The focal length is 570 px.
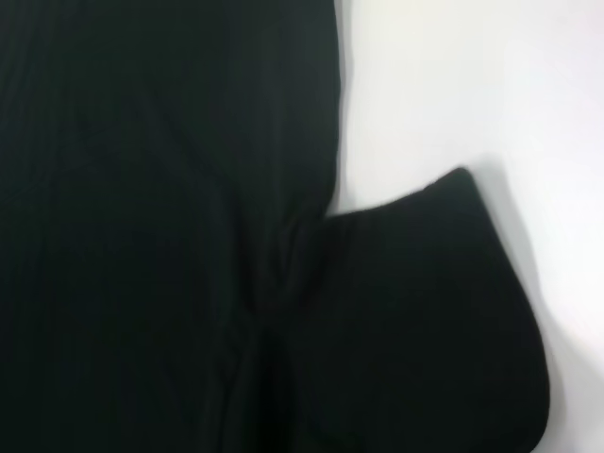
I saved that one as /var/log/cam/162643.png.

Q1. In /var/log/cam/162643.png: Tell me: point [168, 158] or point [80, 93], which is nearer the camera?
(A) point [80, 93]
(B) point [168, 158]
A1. (B)

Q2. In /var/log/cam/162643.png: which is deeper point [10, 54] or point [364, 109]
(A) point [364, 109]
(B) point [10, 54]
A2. (B)

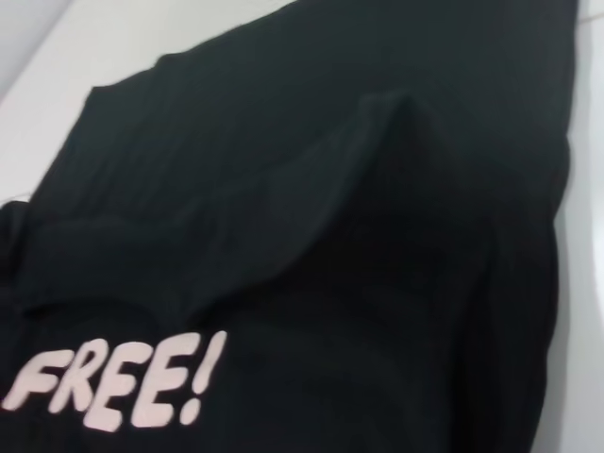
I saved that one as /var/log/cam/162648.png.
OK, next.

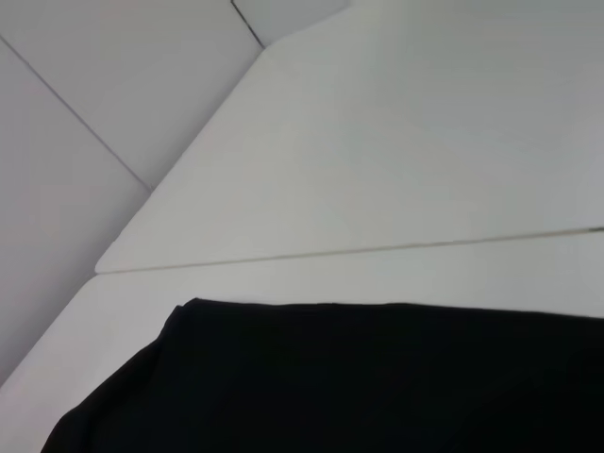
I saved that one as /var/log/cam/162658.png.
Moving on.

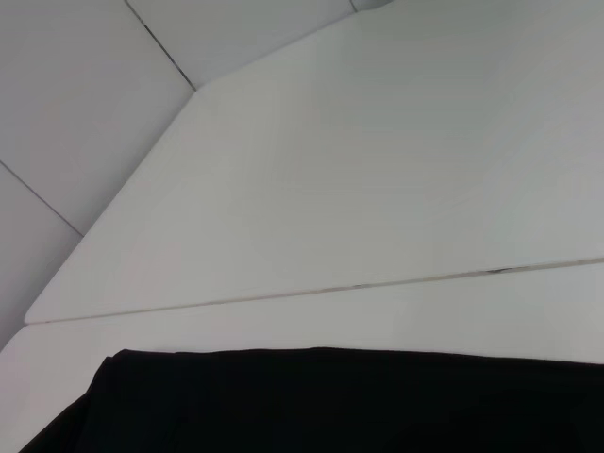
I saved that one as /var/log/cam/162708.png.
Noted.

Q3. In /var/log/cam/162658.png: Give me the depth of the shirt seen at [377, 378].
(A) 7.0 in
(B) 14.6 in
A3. (B)

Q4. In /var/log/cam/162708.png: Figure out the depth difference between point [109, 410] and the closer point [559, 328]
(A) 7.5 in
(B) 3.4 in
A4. (A)

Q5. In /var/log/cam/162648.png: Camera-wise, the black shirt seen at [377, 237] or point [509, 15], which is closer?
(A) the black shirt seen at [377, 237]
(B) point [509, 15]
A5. (A)

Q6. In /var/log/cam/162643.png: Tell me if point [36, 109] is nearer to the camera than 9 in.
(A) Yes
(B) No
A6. (B)

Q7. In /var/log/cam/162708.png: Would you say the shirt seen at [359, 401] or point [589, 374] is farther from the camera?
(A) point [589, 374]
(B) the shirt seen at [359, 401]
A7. (B)

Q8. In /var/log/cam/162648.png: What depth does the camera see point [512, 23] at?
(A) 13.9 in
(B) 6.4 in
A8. (A)

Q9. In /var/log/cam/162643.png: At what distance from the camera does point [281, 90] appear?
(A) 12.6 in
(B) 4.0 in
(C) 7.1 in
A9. (A)

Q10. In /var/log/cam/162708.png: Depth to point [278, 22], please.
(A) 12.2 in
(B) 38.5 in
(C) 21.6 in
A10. (B)

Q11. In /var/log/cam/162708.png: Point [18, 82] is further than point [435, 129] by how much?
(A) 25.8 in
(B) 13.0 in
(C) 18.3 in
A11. (B)

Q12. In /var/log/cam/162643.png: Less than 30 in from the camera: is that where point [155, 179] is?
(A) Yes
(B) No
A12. (A)

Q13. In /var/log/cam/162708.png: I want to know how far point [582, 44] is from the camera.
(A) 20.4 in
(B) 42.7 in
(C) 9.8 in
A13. (A)

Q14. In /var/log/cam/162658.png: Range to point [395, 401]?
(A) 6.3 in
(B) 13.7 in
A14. (B)

